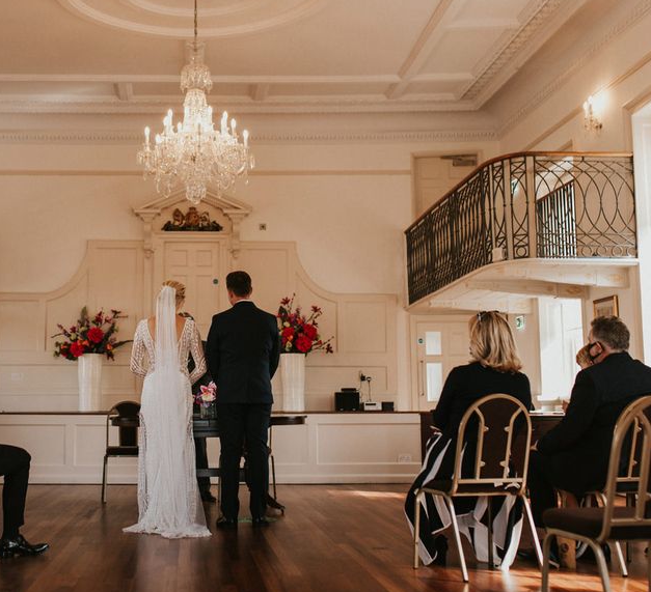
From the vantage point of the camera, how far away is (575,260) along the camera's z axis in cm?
860

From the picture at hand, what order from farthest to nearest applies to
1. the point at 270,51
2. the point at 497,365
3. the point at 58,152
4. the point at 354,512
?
1. the point at 58,152
2. the point at 270,51
3. the point at 354,512
4. the point at 497,365

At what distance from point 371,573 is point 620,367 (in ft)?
5.53

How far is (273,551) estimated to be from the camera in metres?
5.68

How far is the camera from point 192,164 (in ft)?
29.5

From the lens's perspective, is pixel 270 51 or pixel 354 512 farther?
pixel 270 51

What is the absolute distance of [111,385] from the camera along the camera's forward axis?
40.1ft

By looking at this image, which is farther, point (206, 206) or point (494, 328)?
point (206, 206)

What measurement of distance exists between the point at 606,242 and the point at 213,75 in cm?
530

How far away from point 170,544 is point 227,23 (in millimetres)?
6014

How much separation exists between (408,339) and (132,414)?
4.48 metres

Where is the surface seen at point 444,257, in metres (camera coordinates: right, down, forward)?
(1.41, -0.45, 10.90)

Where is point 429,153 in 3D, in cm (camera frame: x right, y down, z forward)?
(146, -200, 1296)

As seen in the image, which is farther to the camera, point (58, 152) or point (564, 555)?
point (58, 152)

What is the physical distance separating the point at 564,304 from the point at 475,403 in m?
6.89

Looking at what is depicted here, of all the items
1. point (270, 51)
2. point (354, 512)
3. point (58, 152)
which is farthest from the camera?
point (58, 152)

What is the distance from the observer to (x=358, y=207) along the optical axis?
12.8m

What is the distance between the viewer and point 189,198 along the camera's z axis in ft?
30.8

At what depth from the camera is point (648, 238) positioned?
8.62 m

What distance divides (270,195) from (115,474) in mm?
4293

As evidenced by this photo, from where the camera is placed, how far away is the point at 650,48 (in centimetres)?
836

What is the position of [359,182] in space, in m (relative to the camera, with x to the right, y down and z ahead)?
(0.48, -1.58, 12.86)

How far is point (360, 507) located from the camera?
8.33 metres
